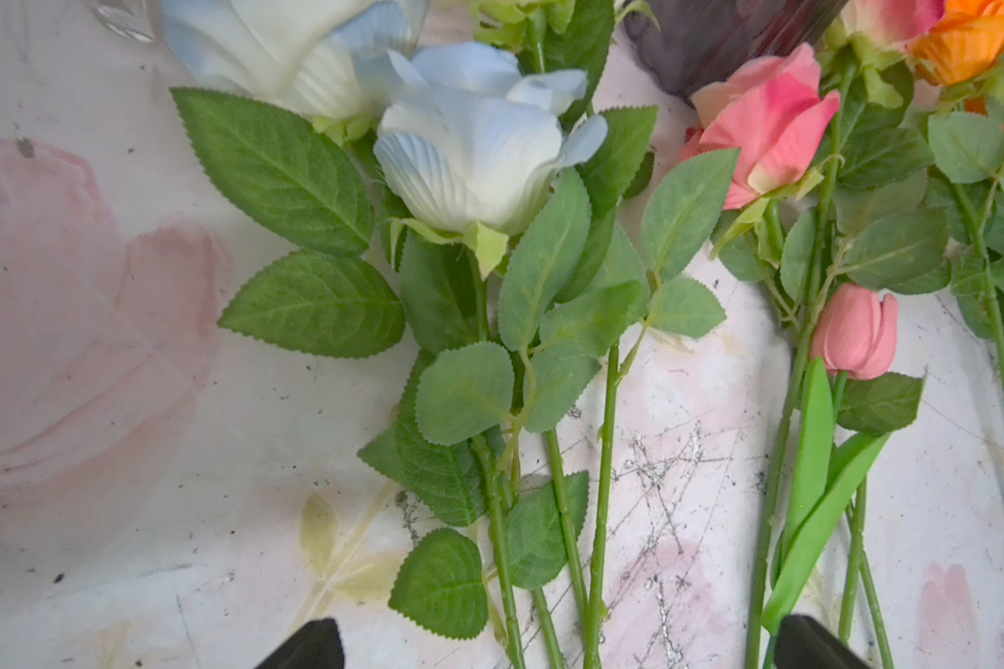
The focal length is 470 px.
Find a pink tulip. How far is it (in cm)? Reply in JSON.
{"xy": [855, 338], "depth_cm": 22.0}
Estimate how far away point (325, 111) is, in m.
0.152
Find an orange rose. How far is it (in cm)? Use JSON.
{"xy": [989, 7], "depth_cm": 23.6}
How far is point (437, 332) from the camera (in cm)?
17.4
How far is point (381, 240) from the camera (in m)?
0.168
